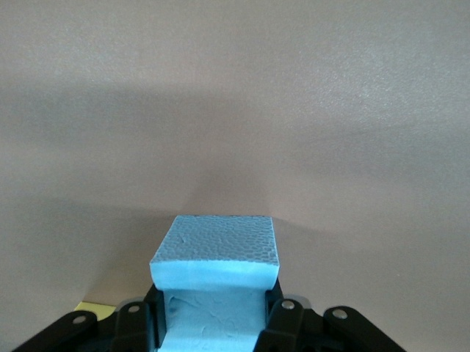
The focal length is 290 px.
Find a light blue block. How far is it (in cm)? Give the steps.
Pixel: (214, 265)
Edge pixels: (155, 284), (275, 282)
Apparent span = sqrt((275 - 155)^2 + (284 - 282)^2) = 120 px
True span: about 5.3 cm
Distance = focal length * true span / apparent span = 290 * 5.3 / 120 = 12.8 cm
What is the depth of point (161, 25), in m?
0.15
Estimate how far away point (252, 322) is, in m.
0.13
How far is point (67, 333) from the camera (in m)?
0.10
